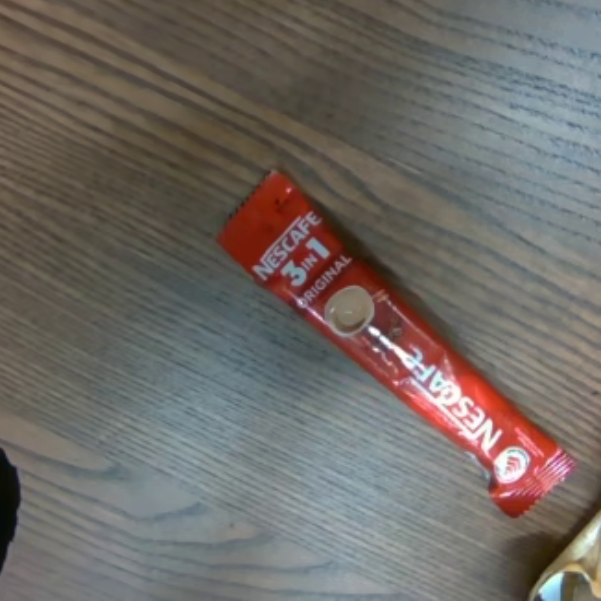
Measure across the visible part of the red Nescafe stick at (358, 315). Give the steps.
True size ≈ 15.4 cm
Edge pixels: (245, 203), (541, 495)
Size in pixels = √((541 − 245)² + (495 − 203)²) = 416 px
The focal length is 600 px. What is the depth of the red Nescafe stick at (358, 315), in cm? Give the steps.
Distance = focal length × true size ÷ size in pixels = 600 × 15.4 ÷ 416 = 22.2 cm
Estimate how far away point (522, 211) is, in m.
0.21
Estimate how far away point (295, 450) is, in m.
0.24
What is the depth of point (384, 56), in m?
0.20
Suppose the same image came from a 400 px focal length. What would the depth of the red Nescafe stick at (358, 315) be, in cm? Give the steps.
Distance = focal length × true size ÷ size in pixels = 400 × 15.4 ÷ 416 = 14.8 cm
